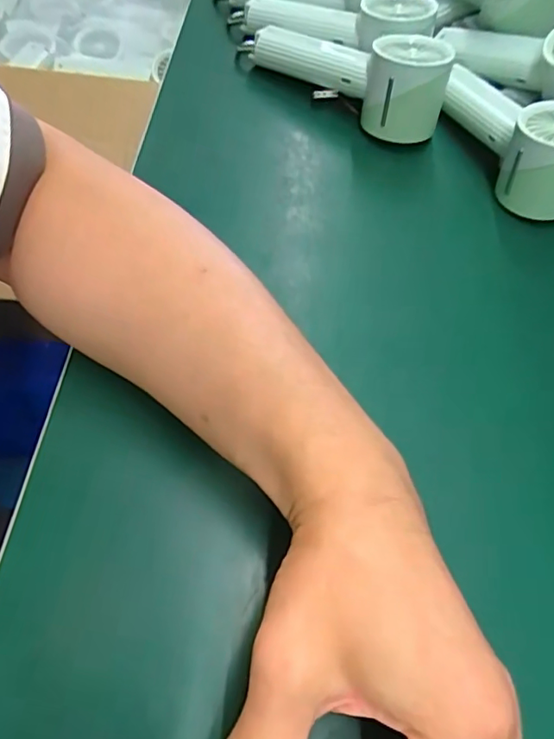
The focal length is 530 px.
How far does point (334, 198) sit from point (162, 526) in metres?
0.264

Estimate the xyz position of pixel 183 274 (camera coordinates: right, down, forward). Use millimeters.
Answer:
(-43, -44, 245)

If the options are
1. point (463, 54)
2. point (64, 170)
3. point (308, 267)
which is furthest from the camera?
point (463, 54)

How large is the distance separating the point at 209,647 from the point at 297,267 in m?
0.240

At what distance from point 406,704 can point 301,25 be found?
1.632 feet

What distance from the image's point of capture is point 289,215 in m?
0.389

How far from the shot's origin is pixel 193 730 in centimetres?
22.4

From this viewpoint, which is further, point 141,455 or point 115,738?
point 141,455

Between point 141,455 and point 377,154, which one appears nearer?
point 141,455

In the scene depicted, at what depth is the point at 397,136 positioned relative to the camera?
17.11 inches

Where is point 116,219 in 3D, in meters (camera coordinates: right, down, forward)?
(-0.077, -0.072, 0.257)

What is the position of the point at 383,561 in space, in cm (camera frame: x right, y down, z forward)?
(3.7, 6.6, 18.3)

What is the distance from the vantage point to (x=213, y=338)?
0.233 metres

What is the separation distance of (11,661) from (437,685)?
0.586 feet

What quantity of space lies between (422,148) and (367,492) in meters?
0.345

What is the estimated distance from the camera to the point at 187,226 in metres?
0.266

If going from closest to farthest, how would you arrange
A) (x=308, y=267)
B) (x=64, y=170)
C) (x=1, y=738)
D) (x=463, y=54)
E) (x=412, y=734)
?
(x=412, y=734) < (x=1, y=738) < (x=64, y=170) < (x=308, y=267) < (x=463, y=54)

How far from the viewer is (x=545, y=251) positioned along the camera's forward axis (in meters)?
0.388

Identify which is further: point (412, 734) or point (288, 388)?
point (288, 388)

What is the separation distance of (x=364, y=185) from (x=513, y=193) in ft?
0.362

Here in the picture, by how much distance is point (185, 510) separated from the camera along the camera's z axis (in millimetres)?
268

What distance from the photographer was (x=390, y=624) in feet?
0.551

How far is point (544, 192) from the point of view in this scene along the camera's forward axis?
1.280 feet
